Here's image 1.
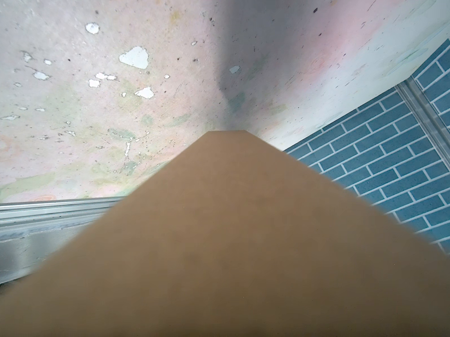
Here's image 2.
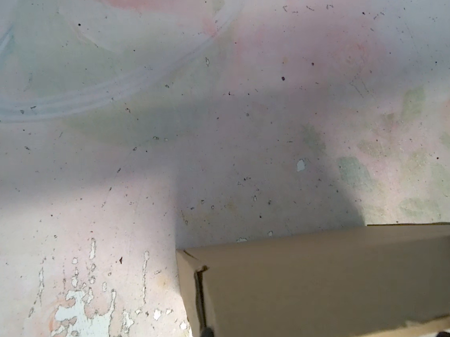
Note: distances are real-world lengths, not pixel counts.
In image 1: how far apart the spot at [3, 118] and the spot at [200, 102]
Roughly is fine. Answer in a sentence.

The Euclidean distance from the spot at [3, 118] to the spot at [200, 102] measures 17 cm.

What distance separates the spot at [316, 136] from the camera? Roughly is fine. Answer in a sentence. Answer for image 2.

The estimated depth of the spot at [316, 136] from the camera is 30 cm.

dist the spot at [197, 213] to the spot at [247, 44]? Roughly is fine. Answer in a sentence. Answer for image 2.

The spot at [247, 44] lies at a distance from the spot at [197, 213] of about 17 cm.

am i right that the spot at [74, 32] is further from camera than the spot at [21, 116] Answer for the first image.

no

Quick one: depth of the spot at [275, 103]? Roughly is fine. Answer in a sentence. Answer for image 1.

The z-distance from the camera to the spot at [275, 103] is 33 cm.

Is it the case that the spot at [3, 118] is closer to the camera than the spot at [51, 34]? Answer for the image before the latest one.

no

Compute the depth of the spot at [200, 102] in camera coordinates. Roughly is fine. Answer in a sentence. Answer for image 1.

In camera coordinates, the spot at [200, 102] has a depth of 23 cm.

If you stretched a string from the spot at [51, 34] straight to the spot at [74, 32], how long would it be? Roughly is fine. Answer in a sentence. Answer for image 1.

The segment joining the spot at [51, 34] and the spot at [74, 32] has a length of 1 cm.

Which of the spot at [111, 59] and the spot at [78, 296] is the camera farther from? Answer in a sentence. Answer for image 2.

For the spot at [111, 59] versus the spot at [78, 296], the deeper object is the spot at [111, 59].

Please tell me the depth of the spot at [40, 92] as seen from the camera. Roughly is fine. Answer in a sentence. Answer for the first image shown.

The distance between the camera and the spot at [40, 92] comes out to 14 cm.

